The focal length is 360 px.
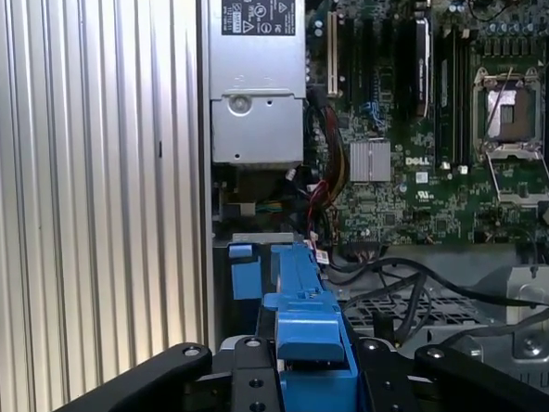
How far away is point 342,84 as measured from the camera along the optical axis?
39.4 centimetres

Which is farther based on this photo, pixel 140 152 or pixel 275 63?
pixel 140 152

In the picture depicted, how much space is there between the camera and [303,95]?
0.251m

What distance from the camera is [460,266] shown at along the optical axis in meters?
0.418

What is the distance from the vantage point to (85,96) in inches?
16.35

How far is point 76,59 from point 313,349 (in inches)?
17.42

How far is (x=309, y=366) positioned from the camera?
10.2cm

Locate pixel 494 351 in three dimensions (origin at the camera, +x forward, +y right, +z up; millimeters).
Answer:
(328, 201, -132)

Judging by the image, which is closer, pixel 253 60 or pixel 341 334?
pixel 341 334

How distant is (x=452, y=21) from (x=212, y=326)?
0.394 meters

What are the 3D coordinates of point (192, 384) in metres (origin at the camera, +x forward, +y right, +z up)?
(0.094, -0.021, -0.046)

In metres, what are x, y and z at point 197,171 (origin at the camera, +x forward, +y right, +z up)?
(0.422, -0.090, 0.040)

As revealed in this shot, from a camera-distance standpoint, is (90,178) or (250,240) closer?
(250,240)

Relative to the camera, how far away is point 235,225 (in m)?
0.284

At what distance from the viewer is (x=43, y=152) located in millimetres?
418

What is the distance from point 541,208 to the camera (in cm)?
40.8

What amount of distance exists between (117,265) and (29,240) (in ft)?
0.359

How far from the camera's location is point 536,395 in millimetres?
80

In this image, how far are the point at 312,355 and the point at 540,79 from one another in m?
0.450

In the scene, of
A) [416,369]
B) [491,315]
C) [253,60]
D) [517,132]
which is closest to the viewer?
[416,369]

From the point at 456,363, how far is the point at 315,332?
0.122 feet

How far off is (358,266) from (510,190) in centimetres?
19.3

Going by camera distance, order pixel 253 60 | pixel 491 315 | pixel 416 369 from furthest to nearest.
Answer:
pixel 491 315 → pixel 253 60 → pixel 416 369
